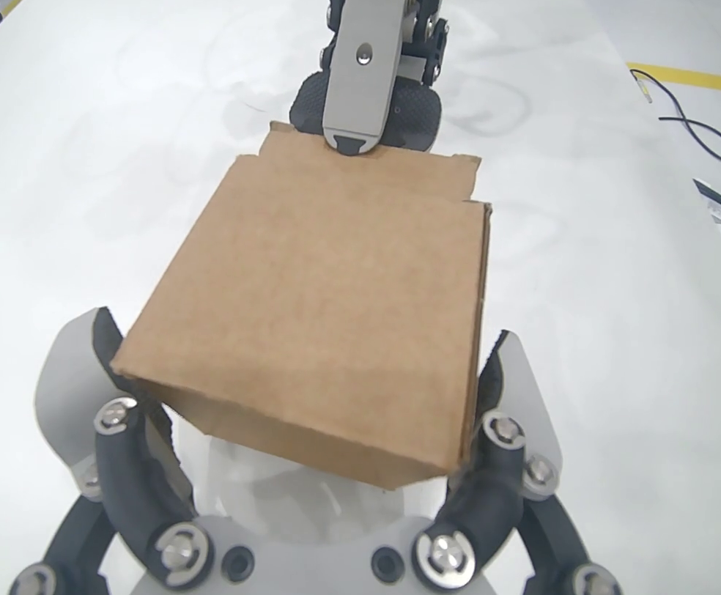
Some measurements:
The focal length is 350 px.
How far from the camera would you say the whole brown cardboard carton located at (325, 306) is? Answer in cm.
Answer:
8.6 centimetres
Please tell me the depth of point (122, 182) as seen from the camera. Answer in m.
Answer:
0.208 metres
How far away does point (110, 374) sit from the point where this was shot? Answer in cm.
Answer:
7.5 centimetres
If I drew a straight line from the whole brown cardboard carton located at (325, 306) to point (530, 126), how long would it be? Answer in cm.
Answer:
25.0 centimetres
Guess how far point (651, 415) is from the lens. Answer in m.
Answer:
0.168 metres
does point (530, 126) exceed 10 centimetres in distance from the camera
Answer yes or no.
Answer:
yes
